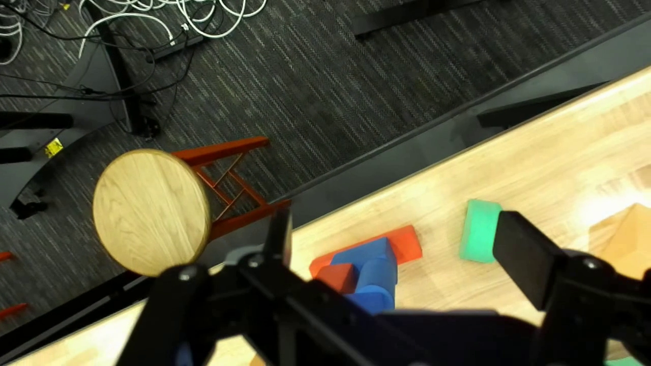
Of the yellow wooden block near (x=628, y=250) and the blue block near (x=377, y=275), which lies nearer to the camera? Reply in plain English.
Closer: the blue block
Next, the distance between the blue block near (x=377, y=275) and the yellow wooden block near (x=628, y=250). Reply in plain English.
Approximately 30.0 centimetres.
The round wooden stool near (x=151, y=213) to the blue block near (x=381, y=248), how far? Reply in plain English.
Straight line: 73.2 centimetres.
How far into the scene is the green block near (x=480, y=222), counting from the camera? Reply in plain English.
The camera is 46.0 centimetres from the green block near (x=480, y=222).
